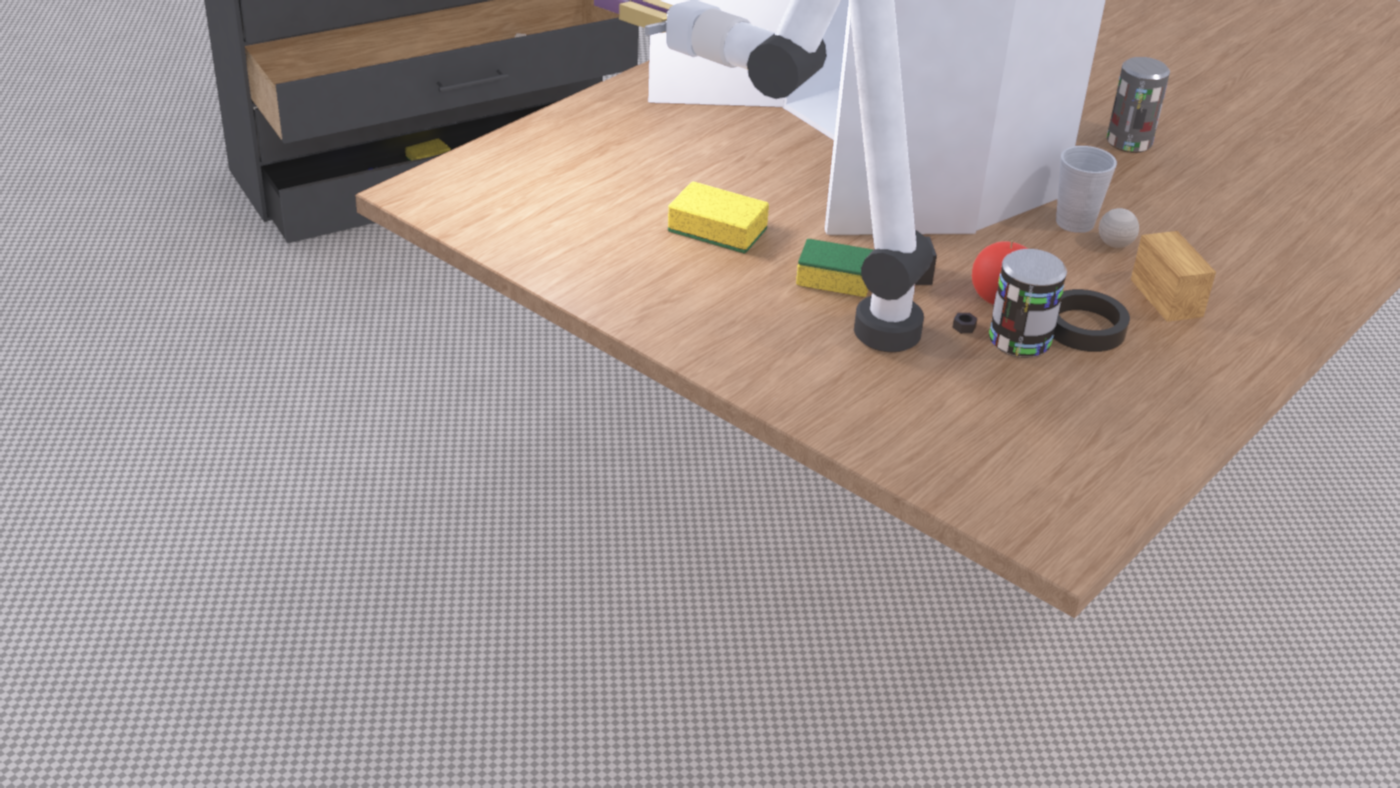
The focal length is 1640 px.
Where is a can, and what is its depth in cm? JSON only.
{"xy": [1027, 303], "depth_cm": 187.8}
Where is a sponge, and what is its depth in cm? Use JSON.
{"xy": [718, 217], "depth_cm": 207.3}
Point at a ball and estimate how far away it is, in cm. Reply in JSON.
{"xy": [1118, 228], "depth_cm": 210.1}
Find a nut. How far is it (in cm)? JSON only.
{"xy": [964, 322], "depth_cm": 195.8}
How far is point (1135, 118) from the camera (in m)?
2.307
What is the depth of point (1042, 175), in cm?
217.9
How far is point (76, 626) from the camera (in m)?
2.792
